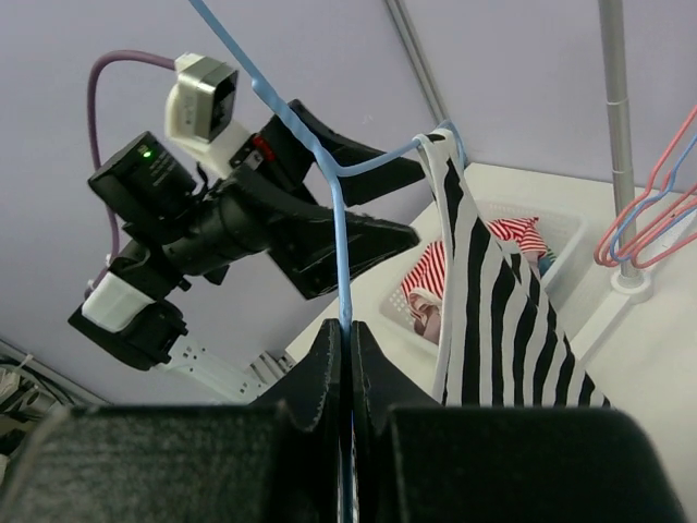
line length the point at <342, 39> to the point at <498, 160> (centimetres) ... 48.0
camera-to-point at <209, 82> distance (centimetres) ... 25.7
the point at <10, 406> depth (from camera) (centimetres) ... 75.8
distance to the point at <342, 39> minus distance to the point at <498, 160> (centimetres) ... -18.3
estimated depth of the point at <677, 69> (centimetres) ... 62.4
